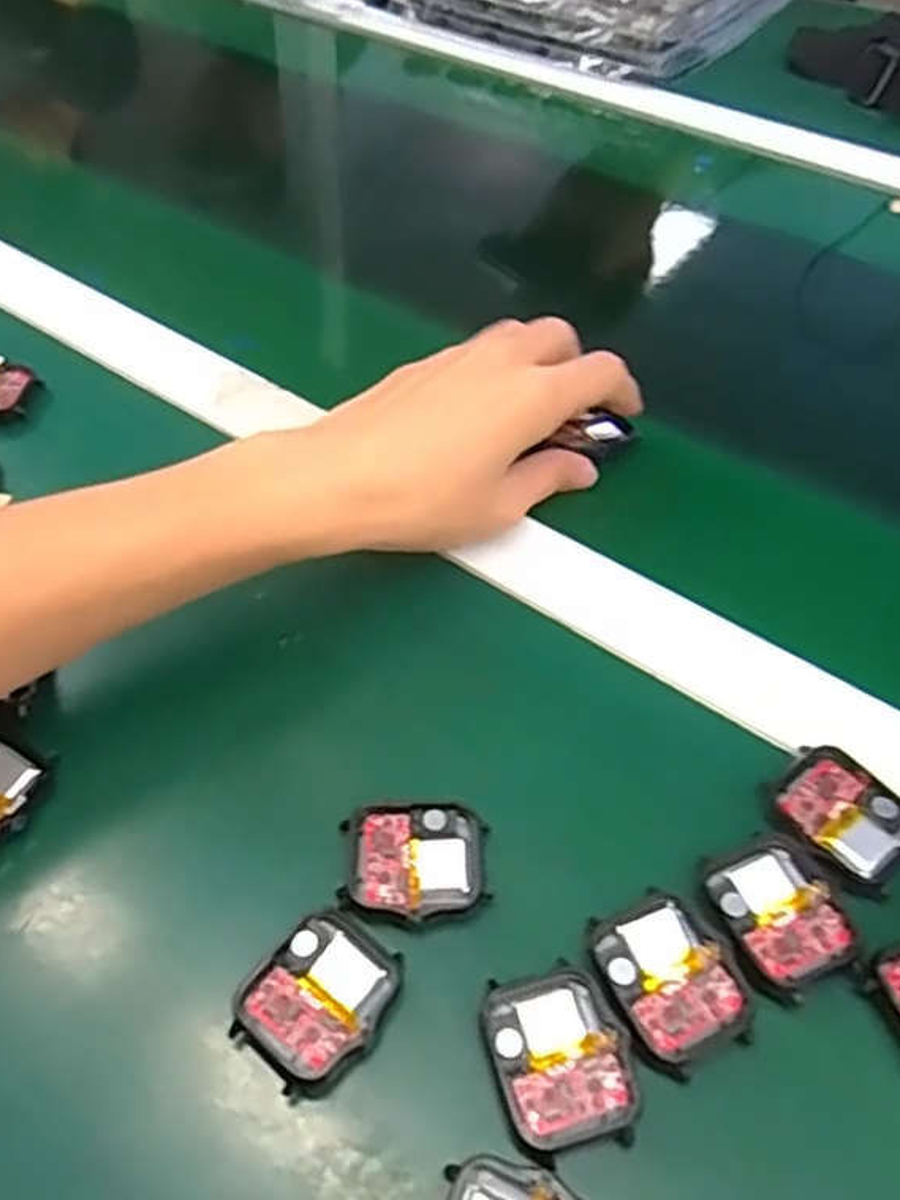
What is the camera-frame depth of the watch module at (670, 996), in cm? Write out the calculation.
Opposite edges: (592, 920), (685, 1079)
Real span parallel to the image plane ≈ 5.5 cm
Apparent span = sqrt((685 - 592)^2 + (1079 - 920)^2) = 184 px
Focal length ≈ 960 px
Depth = focal length * real span / apparent span = 960 * 5.5 / 184 = 28.7 cm
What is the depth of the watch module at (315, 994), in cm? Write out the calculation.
Opposite edges: (402, 959), (283, 1088)
Real span parallel to the image plane ≈ 5.2 cm
Apparent span = sqrt((402 - 283)^2 + (1088 - 959)^2) = 176 px
Depth = focal length * real span / apparent span = 960 * 5.2 / 176 = 28.4 cm
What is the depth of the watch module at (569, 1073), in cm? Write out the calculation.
Opposite edges: (540, 975), (583, 1145)
Real span parallel to the image plane ≈ 5.0 cm
Apparent span = sqrt((583 - 540)^2 + (1145 - 975)^2) = 175 px
Depth = focal length * real span / apparent span = 960 * 5.0 / 175 = 27.4 cm
